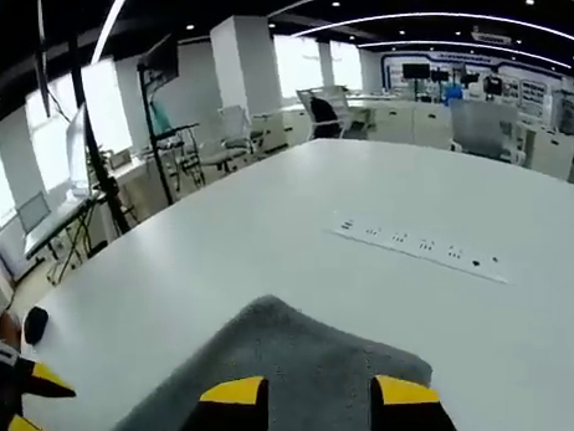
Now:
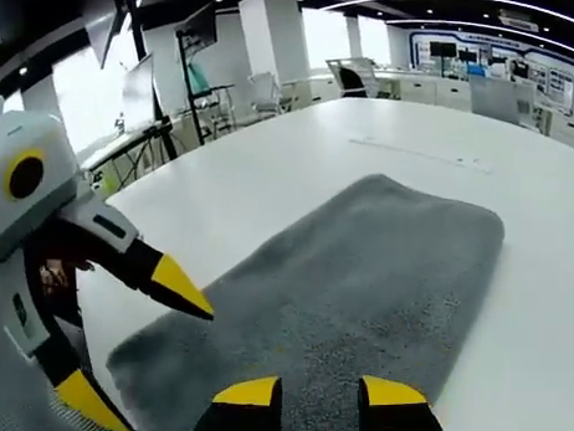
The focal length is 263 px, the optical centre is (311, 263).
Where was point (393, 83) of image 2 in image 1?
[367, 112]
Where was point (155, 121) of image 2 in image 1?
[94, 189]
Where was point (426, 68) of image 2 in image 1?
[398, 91]
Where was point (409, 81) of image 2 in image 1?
[384, 109]
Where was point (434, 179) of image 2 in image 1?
[443, 327]
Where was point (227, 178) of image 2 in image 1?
[156, 306]
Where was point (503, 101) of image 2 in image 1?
[486, 125]
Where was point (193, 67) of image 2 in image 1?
[154, 106]
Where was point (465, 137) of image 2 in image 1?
[470, 206]
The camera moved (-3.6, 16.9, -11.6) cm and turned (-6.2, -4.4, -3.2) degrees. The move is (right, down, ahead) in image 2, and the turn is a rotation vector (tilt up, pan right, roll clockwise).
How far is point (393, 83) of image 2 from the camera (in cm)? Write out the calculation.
Match in image 1: (367, 112)
Lens distortion: too large to triangulate
Depth ≈ 233.6 cm
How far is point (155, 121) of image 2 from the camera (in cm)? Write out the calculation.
Match in image 1: (94, 189)
Lens distortion: too large to triangulate
Depth ≈ 61.0 cm
